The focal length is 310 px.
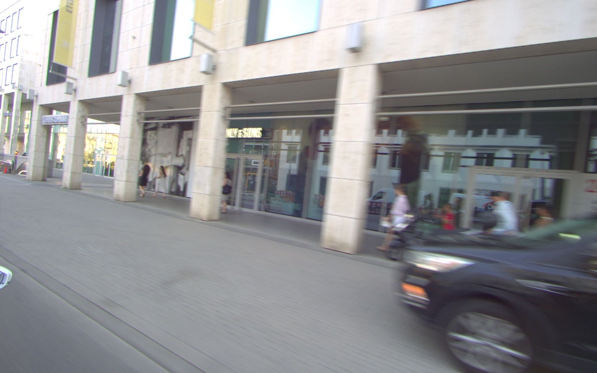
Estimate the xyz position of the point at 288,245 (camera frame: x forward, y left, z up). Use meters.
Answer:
(7.42, 0.29, -1.18)

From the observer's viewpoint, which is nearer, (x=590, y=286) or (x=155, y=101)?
(x=590, y=286)

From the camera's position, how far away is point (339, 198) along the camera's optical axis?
732cm

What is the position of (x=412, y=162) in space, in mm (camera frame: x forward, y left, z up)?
(12357, -4540, 1256)

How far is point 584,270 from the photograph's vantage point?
7.90 feet

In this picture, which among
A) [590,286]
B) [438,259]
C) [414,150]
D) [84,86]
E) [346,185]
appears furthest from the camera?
[84,86]

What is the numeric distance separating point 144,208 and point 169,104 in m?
4.72

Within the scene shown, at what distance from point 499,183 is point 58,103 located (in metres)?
31.6

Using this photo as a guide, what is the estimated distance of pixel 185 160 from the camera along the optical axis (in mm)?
15574

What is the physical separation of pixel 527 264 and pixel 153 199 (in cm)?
1541

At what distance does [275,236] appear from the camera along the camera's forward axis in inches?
328

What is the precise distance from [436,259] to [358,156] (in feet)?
14.1

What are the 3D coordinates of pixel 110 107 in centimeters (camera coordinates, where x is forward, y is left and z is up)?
(1554, 960, 426)

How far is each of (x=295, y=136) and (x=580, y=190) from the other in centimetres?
3184

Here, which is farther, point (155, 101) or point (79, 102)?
point (79, 102)

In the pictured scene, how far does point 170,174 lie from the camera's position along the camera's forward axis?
16.1 meters

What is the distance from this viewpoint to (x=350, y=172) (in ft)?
23.6

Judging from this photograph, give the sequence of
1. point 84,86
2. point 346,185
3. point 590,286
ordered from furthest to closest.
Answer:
point 84,86 → point 346,185 → point 590,286

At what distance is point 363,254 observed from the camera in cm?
729

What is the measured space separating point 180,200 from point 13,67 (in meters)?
43.9

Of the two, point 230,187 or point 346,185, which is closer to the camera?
point 346,185

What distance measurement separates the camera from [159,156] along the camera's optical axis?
16.8 meters

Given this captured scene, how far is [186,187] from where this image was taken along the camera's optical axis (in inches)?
609
